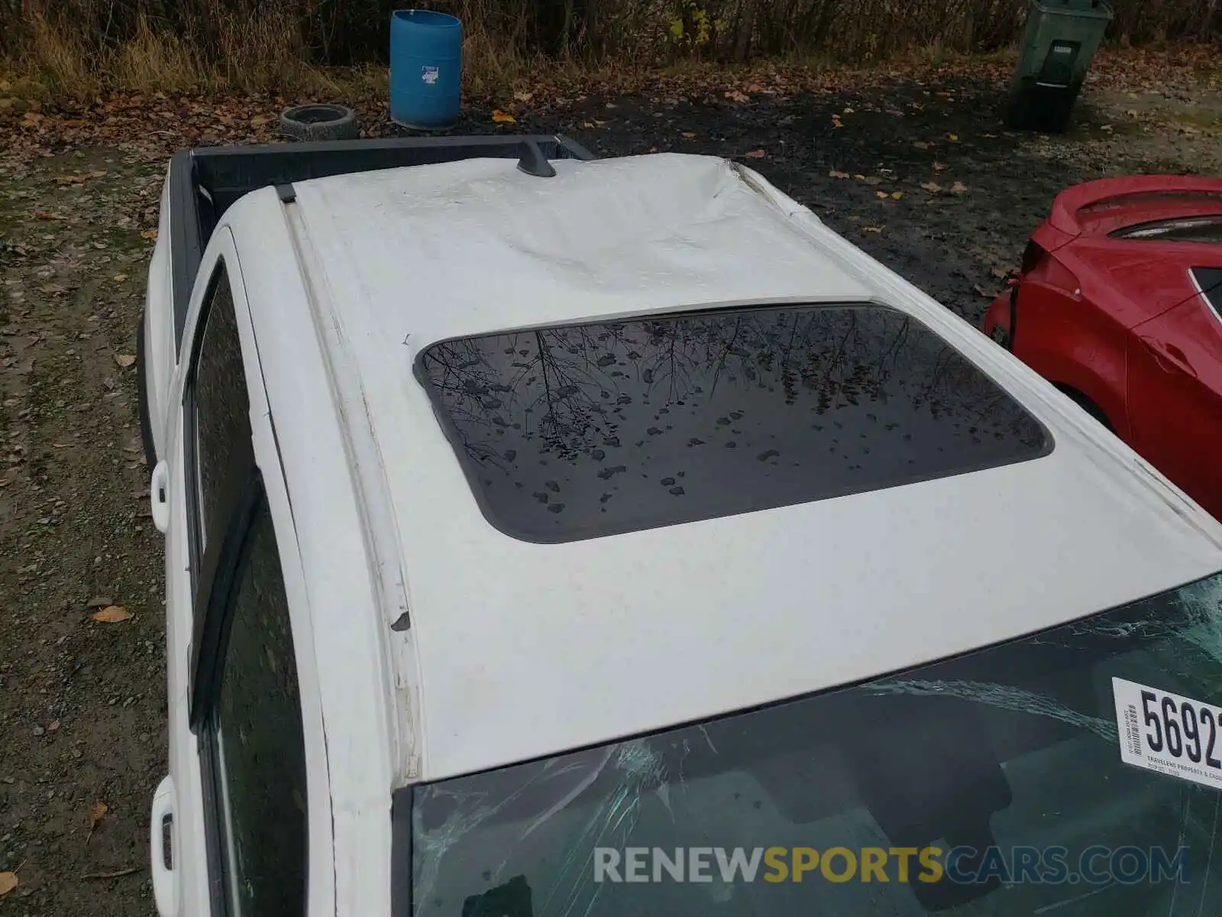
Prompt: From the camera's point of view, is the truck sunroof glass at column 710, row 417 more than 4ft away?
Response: Yes.

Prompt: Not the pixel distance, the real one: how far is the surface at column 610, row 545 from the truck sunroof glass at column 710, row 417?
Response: About 1.2ft.

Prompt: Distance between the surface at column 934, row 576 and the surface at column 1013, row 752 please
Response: They're about 0.9ft apart.

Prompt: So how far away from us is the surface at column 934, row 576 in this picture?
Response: The depth is 6.3ft.

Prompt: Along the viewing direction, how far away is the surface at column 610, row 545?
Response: Roughly 6.2ft from the viewpoint.

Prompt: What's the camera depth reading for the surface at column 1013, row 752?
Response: Looks like 6.2ft.

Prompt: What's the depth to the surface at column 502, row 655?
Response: About 5.8ft from the camera.

